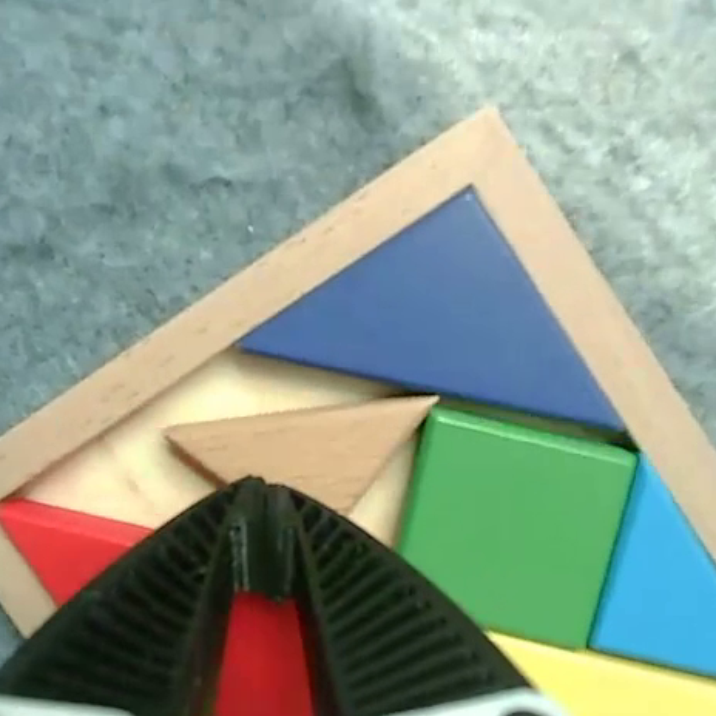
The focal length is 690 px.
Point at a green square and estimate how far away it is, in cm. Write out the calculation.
Pixel: (519, 523)
Edge pixels: (408, 501), (610, 552)
Span in the image = √((610 - 408)² + (552 - 501)²) = 208 px
Real span ≈ 3.5 cm
Distance from the camera = focal length × real span / span in the image = 690 × 3.5 / 208 = 11.6 cm
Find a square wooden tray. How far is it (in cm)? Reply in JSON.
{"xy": [196, 327], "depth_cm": 12.2}
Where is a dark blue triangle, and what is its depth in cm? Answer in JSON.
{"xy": [426, 321], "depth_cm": 11.8}
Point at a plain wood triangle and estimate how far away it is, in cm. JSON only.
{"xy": [303, 445], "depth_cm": 11.9}
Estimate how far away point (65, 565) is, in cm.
12.8
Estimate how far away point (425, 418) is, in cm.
12.2
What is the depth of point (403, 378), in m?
0.120
